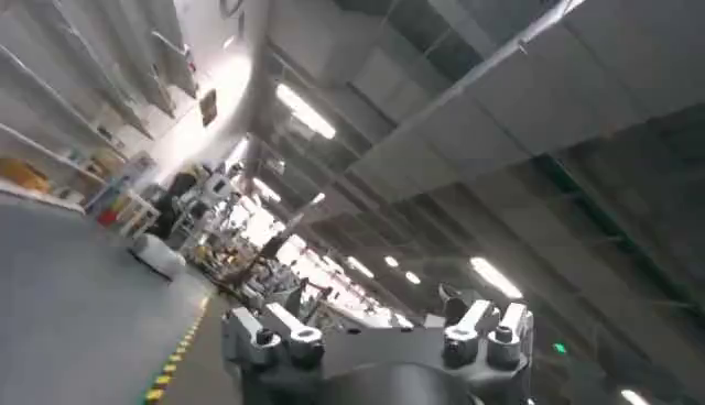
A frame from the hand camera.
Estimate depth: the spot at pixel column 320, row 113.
22.8 feet
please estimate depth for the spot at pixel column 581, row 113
9.4 feet
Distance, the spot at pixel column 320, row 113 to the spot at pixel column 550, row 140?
15.0 feet
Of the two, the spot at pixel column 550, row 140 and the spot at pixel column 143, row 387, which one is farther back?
the spot at pixel column 550, row 140
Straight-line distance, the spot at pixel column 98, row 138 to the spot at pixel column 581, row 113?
13.9 feet
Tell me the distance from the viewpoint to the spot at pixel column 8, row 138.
8.0 feet
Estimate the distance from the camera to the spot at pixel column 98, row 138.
11.1 feet
